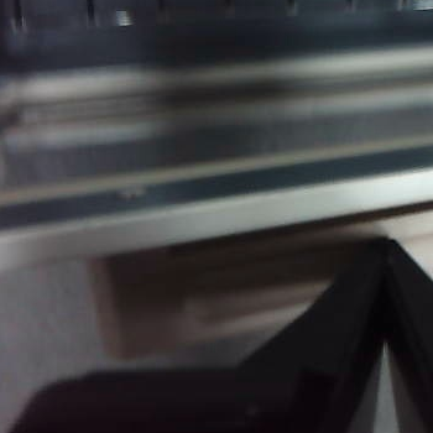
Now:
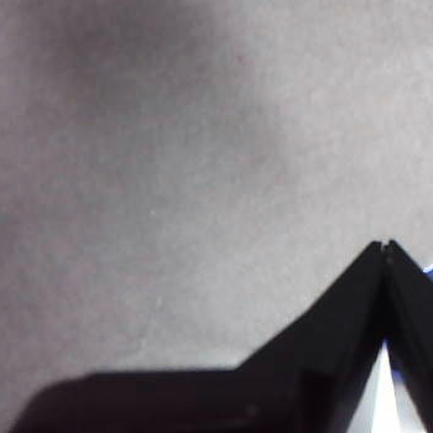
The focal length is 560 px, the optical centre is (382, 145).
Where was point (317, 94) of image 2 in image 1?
out of view
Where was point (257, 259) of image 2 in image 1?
out of view
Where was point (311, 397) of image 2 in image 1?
on the gripper
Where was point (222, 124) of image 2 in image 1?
out of view
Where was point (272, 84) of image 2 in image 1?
out of view
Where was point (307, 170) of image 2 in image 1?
out of view
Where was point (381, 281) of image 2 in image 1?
on the gripper
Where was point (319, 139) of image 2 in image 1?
out of view
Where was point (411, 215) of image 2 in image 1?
out of view
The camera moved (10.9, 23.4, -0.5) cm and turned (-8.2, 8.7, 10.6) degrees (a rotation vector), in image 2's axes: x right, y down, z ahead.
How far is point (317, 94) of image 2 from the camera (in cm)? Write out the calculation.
Same point in image 1: out of view, so can't triangulate
Estimated depth ≈ 31.4 cm
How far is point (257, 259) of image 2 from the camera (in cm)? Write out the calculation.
Same point in image 1: out of view, so can't triangulate
Estimated depth ≈ 28.6 cm
